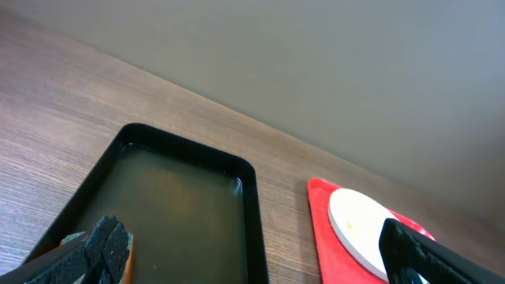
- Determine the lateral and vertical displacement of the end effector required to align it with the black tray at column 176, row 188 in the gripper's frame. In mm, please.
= 97 to the left, then 121 down
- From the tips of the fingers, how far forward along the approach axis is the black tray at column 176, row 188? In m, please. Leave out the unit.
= 0.193
